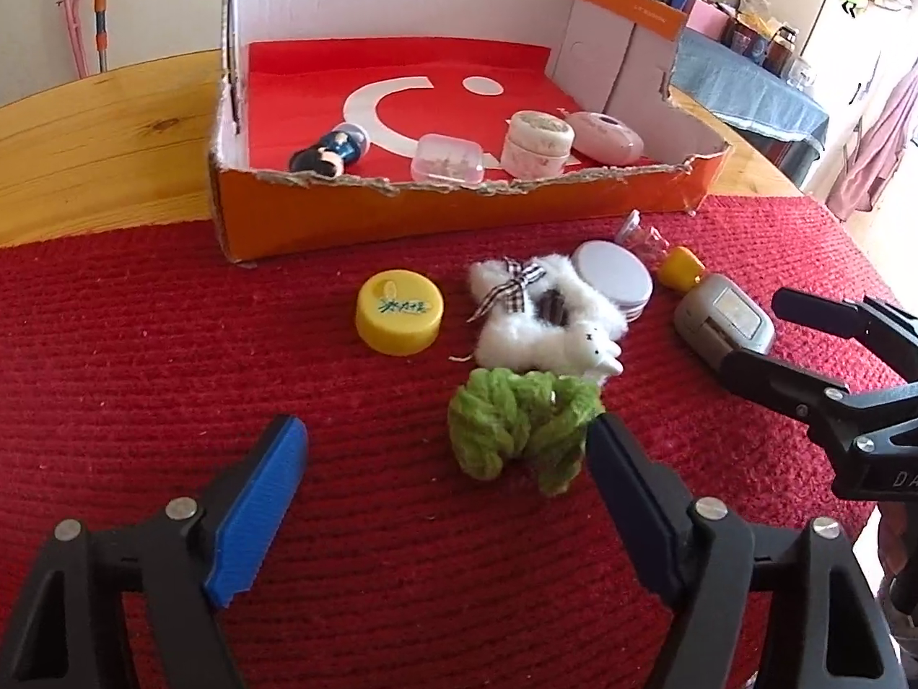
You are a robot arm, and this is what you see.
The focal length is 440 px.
Determine the physical width of the yellow lid. In centimetres, please. No need to be exact.
3 centimeters.
Give the 3D distance separating the pink oval case located at (605,138) and the small figurine located at (331,152).
a) 10 centimeters b) 16 centimeters c) 7 centimeters d) 25 centimeters
b
Work out how far the orange box located at (447,203) is from the white fluffy clip located at (548,318).
a) 3 centimeters b) 6 centimeters
b
The green scrunchie or the cream jar: which one is farther away from the camera?
a) the green scrunchie b) the cream jar
b
Given the pink oval case and the white fluffy clip, return the one farther from the camera.
a) the white fluffy clip b) the pink oval case
b
How far away does the red mat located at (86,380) sit from the point where this was shot?
a) 18 centimeters b) 11 centimeters
b
